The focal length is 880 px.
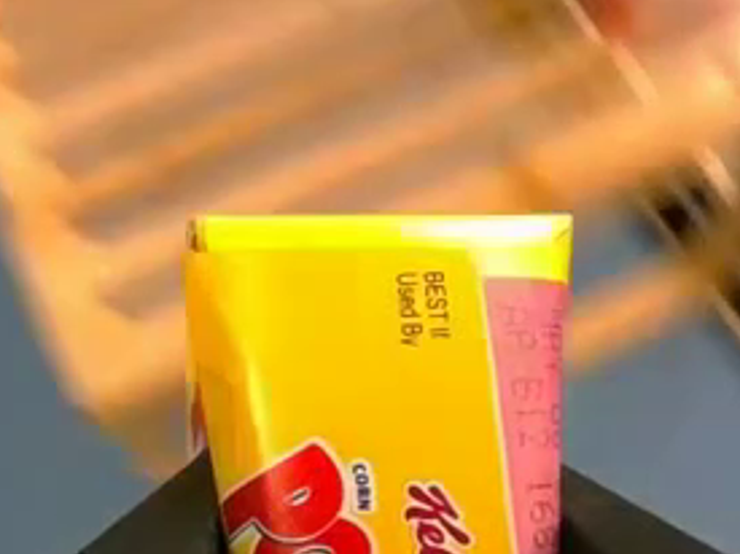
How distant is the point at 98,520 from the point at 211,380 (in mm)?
321

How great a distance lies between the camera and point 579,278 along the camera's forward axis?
1.381 ft

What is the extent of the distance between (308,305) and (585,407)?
1.087 ft

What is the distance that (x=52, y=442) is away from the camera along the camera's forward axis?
38.7 cm

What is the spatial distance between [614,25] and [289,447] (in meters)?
0.22

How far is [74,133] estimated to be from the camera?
25.8cm

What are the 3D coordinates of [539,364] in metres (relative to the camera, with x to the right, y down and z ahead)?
(0.015, 0.008, 0.082)

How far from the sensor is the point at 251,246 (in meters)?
0.08

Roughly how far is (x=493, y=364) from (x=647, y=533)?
0.02 meters

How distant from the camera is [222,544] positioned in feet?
0.28

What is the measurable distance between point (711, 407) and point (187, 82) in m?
0.27

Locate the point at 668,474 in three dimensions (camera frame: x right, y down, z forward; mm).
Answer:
(127, 85, 378)

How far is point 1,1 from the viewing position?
281mm

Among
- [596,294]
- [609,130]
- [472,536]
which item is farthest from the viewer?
[596,294]

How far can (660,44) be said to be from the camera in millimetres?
268

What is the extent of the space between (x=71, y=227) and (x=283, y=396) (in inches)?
7.17

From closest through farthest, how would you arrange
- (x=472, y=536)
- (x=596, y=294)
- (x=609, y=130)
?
(x=472, y=536)
(x=609, y=130)
(x=596, y=294)

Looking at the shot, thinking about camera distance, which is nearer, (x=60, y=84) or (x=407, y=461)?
(x=407, y=461)

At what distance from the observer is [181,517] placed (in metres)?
0.08

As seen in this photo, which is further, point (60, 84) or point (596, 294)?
point (596, 294)

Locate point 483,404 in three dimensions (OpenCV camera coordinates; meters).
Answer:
(0.010, 0.012, 0.080)

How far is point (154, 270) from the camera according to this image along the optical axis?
23.7cm
